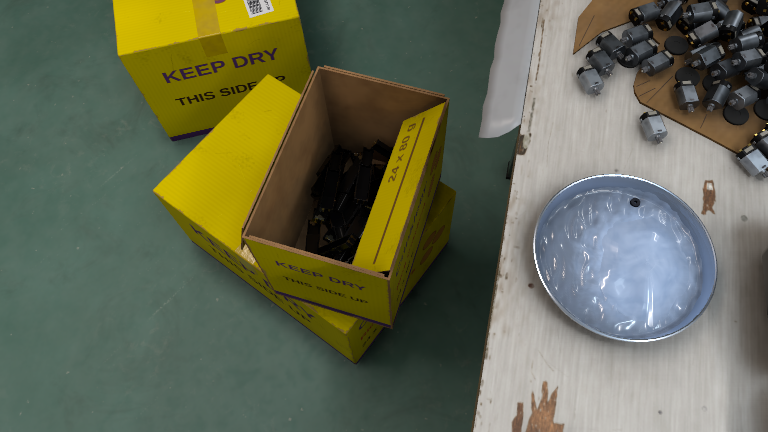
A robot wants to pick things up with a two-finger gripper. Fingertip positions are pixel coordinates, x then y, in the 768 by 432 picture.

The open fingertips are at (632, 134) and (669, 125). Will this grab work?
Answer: Yes

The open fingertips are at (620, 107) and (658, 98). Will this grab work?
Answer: No

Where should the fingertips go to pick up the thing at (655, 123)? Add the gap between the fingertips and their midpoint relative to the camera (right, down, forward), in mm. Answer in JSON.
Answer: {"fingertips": [[632, 135], [672, 128]], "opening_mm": 41, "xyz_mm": [261, -82, 611]}

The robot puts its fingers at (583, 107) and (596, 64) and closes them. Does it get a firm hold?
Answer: No

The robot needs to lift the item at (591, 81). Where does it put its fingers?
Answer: [[573, 66], [606, 103]]

